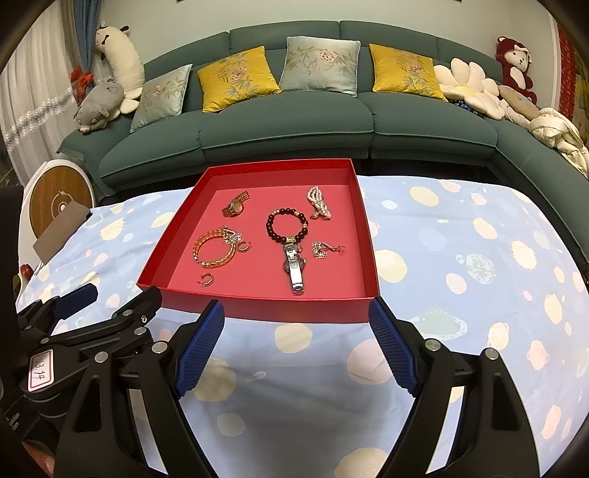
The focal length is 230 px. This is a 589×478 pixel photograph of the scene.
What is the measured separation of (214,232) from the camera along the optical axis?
306mm

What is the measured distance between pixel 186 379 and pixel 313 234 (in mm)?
243

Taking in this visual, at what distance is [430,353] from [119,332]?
145 mm

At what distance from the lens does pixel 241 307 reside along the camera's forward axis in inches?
7.79

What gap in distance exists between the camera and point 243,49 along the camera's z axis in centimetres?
103.1

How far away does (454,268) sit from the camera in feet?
0.74

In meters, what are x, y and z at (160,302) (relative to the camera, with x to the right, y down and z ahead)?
(-0.102, 0.049, 0.146)

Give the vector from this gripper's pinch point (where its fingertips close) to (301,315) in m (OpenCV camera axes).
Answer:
(0.005, 0.034, 0.069)

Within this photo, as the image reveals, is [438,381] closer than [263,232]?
Yes

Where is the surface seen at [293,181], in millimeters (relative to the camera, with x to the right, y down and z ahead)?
(-2, -95, 369)

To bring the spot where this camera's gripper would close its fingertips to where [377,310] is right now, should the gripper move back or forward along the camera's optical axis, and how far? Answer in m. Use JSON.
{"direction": "back", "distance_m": 0.026}

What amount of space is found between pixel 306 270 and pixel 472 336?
20.4 centimetres

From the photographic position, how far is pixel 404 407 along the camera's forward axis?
136 mm

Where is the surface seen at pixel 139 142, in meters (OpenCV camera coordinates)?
(-0.776, -0.479, 0.863)

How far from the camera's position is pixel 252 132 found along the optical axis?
2.609 feet

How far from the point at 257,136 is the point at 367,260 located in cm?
74.1

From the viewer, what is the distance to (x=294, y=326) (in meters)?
0.21

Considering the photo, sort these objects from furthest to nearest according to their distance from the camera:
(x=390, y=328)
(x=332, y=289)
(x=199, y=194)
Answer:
(x=199, y=194) → (x=332, y=289) → (x=390, y=328)

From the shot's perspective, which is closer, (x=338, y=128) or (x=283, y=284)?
(x=283, y=284)

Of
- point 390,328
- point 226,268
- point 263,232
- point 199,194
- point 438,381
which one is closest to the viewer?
point 438,381

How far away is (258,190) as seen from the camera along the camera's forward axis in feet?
1.24

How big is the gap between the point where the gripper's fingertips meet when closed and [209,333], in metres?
0.06

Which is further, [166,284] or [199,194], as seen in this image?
[199,194]

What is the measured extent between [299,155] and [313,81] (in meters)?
0.50

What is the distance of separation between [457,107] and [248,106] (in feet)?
3.41

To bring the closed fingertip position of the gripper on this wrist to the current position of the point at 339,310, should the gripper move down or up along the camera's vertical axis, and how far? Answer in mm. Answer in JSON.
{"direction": "down", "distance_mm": 26}

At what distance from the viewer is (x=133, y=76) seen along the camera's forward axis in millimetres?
1036
